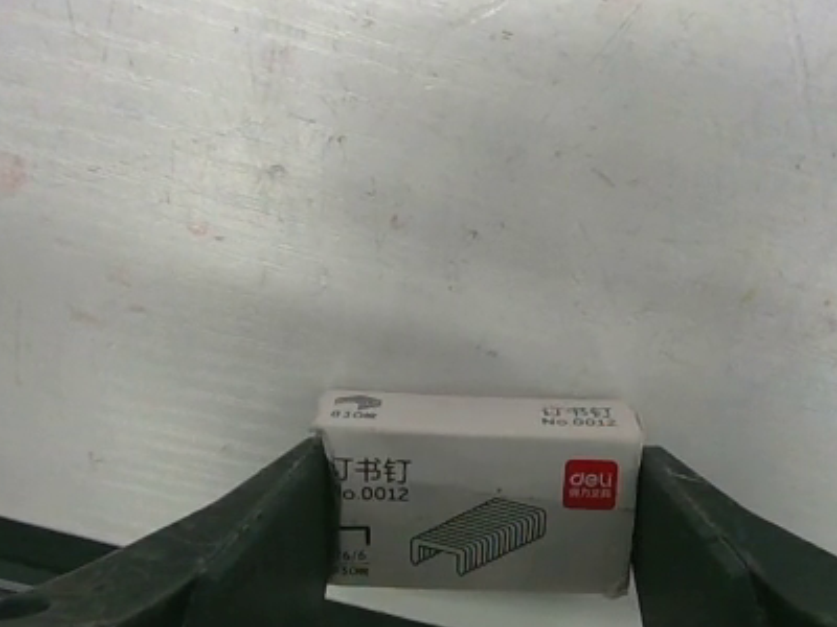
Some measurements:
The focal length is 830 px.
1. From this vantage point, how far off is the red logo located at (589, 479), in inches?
5.2
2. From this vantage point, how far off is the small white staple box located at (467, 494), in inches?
5.3
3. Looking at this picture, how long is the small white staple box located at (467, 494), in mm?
48
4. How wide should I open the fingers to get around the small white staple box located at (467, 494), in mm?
32
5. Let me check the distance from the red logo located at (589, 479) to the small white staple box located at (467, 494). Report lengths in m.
0.020
